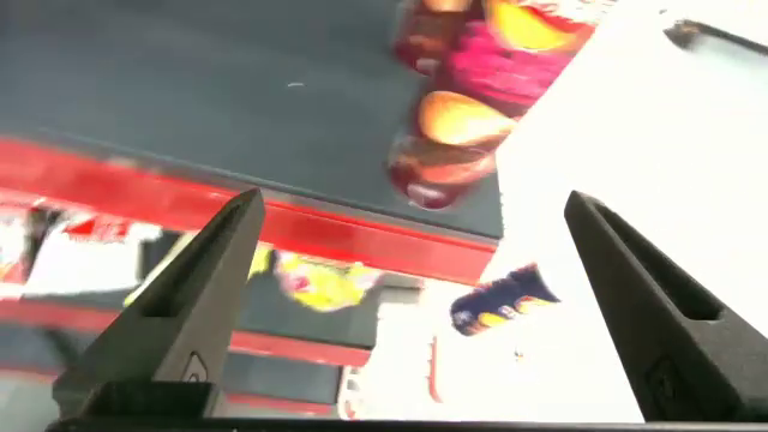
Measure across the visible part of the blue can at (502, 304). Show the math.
Actual size ≈ 5.0 cm
Endpoints: (494, 282), (508, 319)
Size in pixels = √((508 − 494)² + (319 − 282)²) = 40 px
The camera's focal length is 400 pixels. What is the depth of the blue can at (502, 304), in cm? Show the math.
Depth = focal length × actual size ÷ size in pixels = 400 × 5.0 ÷ 40 = 50.0 cm
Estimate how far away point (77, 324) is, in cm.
58.2
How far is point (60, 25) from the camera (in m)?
0.283
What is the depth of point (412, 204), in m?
0.279
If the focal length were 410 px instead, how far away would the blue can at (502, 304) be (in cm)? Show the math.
Depth = focal length × actual size ÷ size in pixels = 410 × 5.0 ÷ 40 = 51.2 cm
